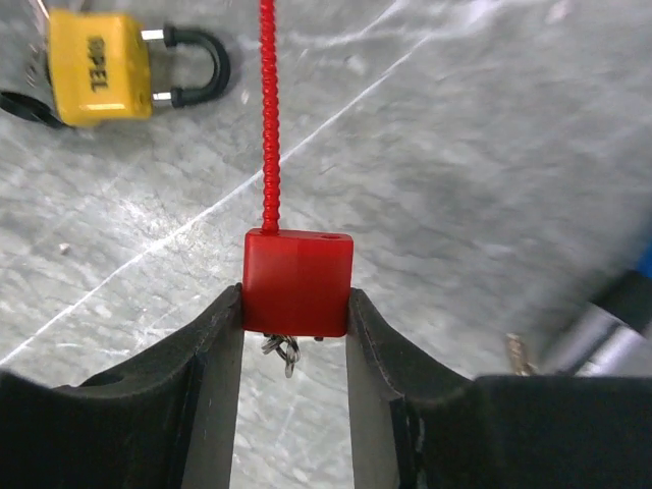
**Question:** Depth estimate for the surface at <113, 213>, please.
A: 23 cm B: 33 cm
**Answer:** A: 23 cm

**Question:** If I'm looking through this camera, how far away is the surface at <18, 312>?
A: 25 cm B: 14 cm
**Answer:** A: 25 cm

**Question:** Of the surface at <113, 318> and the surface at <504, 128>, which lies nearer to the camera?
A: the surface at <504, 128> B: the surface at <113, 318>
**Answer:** A: the surface at <504, 128>

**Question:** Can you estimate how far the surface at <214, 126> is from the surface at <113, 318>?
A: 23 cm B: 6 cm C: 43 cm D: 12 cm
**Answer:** D: 12 cm

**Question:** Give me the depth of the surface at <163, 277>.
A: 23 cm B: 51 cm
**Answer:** A: 23 cm

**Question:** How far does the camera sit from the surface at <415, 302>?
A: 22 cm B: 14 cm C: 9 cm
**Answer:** A: 22 cm

